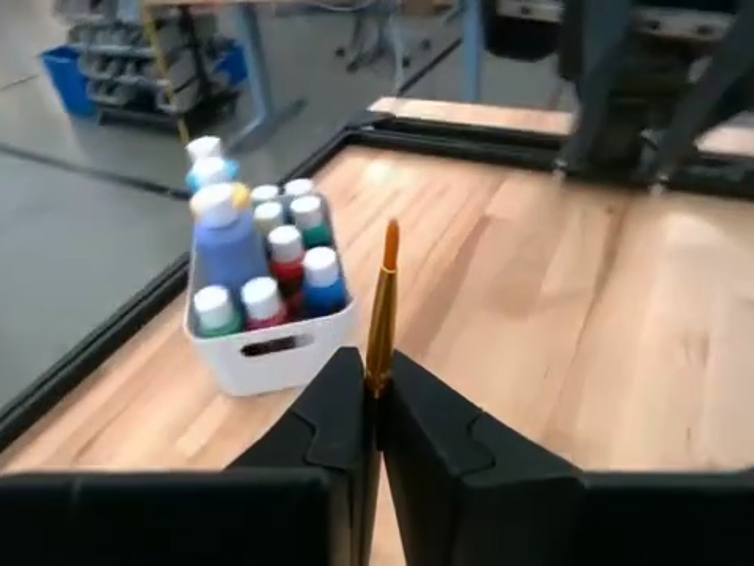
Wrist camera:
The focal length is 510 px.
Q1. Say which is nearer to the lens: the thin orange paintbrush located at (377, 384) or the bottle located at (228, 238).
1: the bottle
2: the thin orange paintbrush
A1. 2

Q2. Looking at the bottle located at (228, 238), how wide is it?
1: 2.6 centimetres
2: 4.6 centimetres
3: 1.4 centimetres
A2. 2

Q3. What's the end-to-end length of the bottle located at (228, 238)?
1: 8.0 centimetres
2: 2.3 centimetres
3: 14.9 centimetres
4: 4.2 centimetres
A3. 1

